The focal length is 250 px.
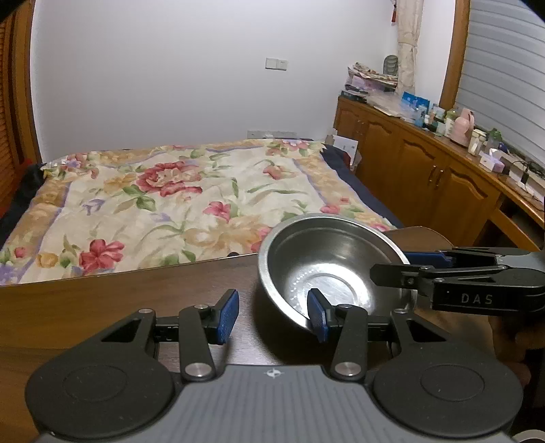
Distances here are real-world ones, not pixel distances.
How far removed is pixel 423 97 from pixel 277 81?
1.159 metres

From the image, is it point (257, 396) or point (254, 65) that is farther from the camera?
point (254, 65)

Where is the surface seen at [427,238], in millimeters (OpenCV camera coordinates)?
(214, 2, 310)

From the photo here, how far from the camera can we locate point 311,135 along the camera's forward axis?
82.78 inches

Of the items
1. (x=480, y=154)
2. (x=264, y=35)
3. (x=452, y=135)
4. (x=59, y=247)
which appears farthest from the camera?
(x=264, y=35)

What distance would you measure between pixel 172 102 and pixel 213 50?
48.6 centimetres

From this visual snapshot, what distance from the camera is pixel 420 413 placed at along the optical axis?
0.126ft

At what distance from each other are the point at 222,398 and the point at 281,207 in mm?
789

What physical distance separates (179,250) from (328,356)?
52.8 centimetres

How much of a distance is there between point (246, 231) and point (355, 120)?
1.559m

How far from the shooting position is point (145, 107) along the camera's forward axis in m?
1.499

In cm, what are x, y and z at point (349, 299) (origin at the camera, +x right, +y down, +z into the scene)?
(6.4, 5.4, 20.9)

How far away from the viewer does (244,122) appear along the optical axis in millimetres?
1857

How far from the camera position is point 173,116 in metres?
1.625

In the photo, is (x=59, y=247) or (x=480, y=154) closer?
(x=59, y=247)

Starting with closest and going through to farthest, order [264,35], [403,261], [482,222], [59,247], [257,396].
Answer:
[257,396], [403,261], [59,247], [482,222], [264,35]

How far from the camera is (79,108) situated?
1.274 meters

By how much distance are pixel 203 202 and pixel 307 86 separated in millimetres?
1573

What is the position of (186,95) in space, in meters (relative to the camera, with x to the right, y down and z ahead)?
(-0.642, -1.026, 1.566)

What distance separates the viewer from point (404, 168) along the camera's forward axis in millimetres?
1395

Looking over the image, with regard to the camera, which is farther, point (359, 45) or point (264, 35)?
point (359, 45)

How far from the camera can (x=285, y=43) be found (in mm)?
1504

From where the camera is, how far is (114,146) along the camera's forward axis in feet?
5.201
